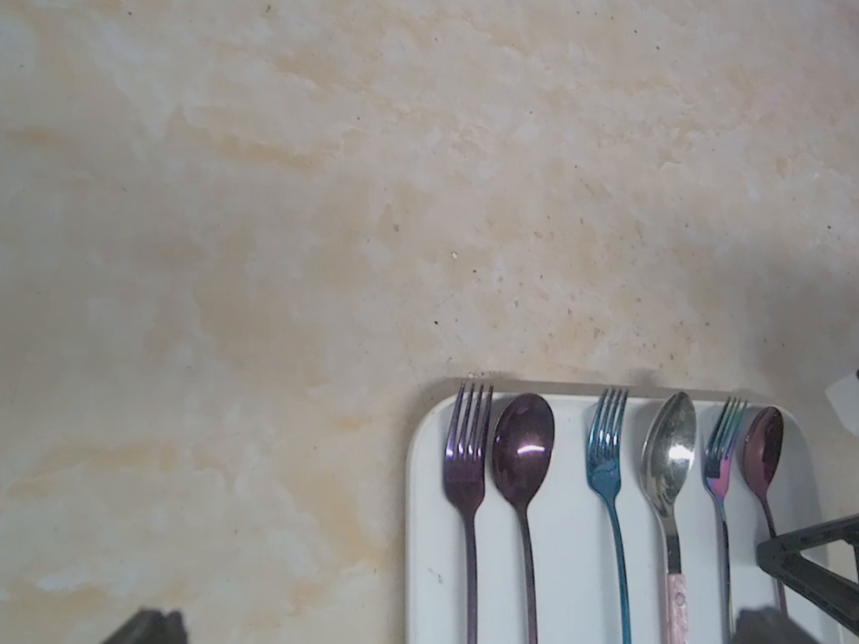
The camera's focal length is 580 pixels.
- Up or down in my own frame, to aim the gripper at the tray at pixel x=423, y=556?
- Down
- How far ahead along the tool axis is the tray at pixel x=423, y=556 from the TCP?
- About 12 cm
